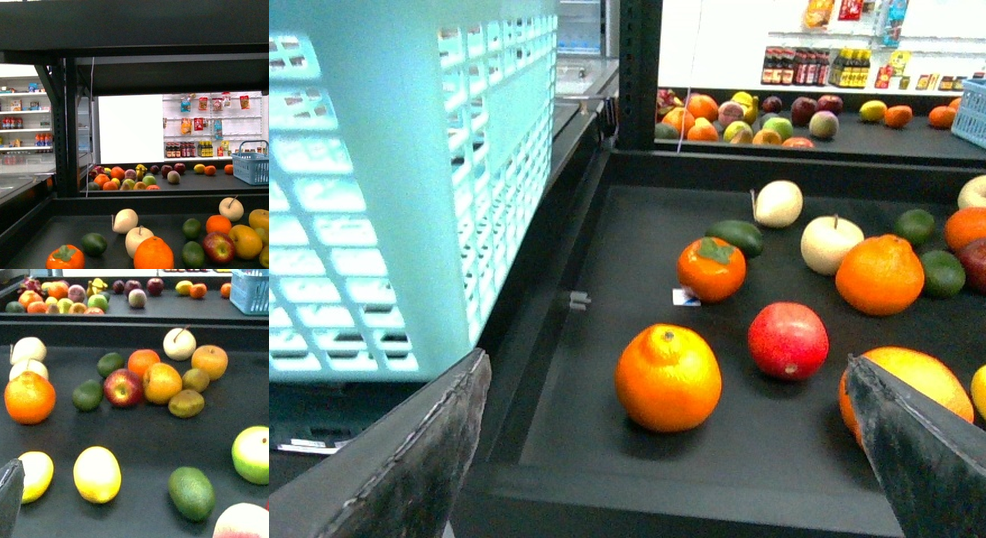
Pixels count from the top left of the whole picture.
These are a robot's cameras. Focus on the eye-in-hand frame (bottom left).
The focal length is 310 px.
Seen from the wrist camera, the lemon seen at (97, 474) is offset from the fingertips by 4 centimeters to the left.
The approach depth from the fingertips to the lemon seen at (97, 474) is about 24 centimeters.
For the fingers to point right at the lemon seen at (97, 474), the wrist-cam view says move down.
